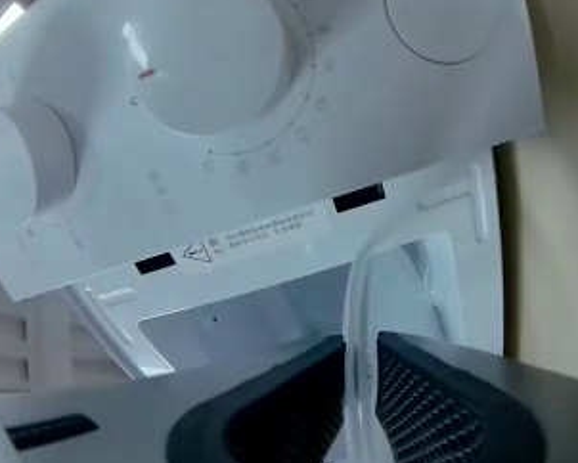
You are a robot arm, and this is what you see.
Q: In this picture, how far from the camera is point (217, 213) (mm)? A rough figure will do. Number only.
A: 95
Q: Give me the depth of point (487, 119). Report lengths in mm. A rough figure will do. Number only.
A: 71
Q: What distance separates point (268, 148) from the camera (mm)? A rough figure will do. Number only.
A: 85
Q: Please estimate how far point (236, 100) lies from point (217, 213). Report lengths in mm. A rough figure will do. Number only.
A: 41
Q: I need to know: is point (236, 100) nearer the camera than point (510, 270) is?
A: yes
